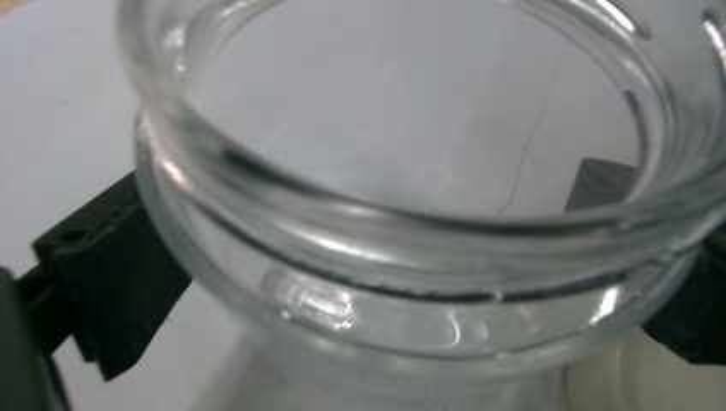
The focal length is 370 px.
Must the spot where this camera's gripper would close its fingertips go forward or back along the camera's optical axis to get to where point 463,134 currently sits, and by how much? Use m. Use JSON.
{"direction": "forward", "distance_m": 0.071}

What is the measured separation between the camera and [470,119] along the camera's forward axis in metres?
0.18

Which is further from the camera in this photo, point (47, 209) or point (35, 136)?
point (35, 136)

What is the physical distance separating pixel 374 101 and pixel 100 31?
16.6 cm

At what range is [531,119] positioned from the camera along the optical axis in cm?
18.7

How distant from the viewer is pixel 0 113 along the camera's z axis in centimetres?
17.5

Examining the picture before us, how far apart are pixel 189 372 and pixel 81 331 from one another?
0.07m

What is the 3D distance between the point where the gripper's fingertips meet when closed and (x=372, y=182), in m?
0.05

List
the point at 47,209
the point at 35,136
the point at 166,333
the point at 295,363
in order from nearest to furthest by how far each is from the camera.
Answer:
the point at 295,363 < the point at 166,333 < the point at 47,209 < the point at 35,136

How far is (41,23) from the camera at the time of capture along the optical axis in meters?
0.22

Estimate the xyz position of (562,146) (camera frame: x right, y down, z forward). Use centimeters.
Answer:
(9.5, -2.8, 17.7)

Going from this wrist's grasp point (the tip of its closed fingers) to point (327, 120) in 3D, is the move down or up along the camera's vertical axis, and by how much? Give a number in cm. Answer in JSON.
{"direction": "up", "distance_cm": 3.7}

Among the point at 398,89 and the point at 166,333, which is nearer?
the point at 166,333

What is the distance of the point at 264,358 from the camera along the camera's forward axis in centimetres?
11.8

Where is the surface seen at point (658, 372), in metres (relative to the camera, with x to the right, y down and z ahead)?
(0.070, 0.040, 0.087)

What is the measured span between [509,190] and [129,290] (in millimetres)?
144

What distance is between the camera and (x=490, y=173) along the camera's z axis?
0.17 metres

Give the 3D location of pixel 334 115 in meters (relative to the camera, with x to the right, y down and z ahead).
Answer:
(-0.014, -0.045, 0.184)

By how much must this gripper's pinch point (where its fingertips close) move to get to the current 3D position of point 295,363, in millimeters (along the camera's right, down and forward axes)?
(-23, 48, -5)

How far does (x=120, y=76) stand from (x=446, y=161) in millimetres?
173

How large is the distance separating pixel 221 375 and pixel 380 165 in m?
0.10

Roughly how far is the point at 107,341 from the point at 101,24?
231 millimetres

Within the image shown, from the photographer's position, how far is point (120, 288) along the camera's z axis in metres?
0.06

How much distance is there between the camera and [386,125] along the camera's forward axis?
0.592 feet

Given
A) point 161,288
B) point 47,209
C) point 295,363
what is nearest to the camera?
point 161,288

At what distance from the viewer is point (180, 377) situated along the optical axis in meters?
0.12
